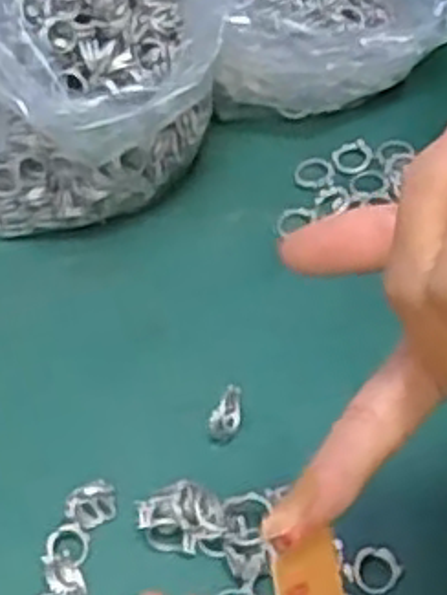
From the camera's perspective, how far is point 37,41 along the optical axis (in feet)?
1.669

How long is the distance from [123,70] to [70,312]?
122 mm

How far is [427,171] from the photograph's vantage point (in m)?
0.236

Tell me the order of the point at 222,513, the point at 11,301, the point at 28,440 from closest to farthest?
the point at 222,513 < the point at 28,440 < the point at 11,301

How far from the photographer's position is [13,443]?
482 mm

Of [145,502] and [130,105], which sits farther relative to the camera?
[130,105]

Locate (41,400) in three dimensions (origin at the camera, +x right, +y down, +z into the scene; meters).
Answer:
(-0.084, 0.048, 0.496)

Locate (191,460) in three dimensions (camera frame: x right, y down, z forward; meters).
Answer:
(-0.014, 0.071, 0.463)

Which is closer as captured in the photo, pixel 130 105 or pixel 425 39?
pixel 130 105

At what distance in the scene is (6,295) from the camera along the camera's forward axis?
1.766 ft

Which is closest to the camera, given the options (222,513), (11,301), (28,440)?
(222,513)

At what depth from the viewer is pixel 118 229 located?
556 mm

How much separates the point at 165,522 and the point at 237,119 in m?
0.250

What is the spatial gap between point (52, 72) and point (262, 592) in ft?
0.865

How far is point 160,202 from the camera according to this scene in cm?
56.4

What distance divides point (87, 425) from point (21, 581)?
74 millimetres

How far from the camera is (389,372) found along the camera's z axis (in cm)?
26.6

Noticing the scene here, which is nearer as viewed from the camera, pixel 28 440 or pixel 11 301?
pixel 28 440

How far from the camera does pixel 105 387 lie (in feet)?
1.618

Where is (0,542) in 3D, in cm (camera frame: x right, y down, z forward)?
(-9.3, 10.3, 45.2)

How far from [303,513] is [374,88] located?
38.1 cm

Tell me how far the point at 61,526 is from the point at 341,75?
282 millimetres

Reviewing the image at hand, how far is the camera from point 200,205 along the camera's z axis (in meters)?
0.558
